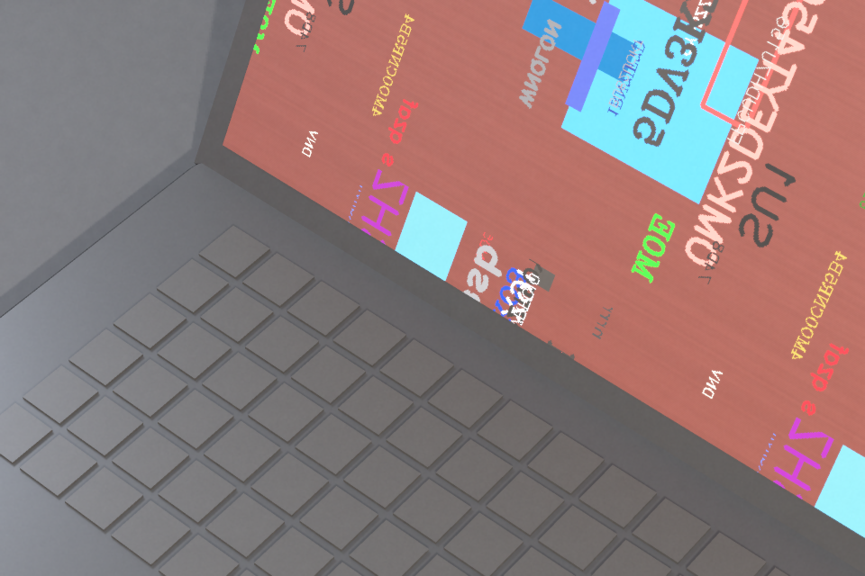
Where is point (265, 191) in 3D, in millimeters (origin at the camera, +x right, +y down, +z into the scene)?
(-54, -31, 735)

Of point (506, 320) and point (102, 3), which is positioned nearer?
point (506, 320)

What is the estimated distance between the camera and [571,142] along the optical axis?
0.668 meters

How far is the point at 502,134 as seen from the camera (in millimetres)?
681

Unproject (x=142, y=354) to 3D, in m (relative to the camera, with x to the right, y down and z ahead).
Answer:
(-0.088, 0.020, 0.692)

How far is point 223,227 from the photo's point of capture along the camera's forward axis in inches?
28.68

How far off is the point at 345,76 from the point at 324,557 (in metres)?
0.158

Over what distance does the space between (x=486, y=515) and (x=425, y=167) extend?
0.374 feet

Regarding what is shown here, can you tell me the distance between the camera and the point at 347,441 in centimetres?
66.8

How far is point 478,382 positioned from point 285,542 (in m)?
0.080

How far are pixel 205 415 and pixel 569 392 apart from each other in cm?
10.9

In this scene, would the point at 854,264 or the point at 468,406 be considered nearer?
the point at 854,264

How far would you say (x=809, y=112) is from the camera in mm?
624

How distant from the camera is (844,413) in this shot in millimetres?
631

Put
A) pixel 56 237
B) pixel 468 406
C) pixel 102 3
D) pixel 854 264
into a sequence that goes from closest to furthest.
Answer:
pixel 854 264 → pixel 468 406 → pixel 56 237 → pixel 102 3

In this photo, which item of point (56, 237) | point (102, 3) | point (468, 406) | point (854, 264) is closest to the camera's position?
point (854, 264)

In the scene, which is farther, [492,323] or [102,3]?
[102,3]

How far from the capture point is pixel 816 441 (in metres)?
0.637

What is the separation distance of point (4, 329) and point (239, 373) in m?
0.076

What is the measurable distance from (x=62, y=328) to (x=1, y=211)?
0.070 meters

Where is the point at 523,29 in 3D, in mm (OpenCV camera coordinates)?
(27, -77, 671)

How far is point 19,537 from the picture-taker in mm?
647

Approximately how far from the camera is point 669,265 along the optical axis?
65.5 cm
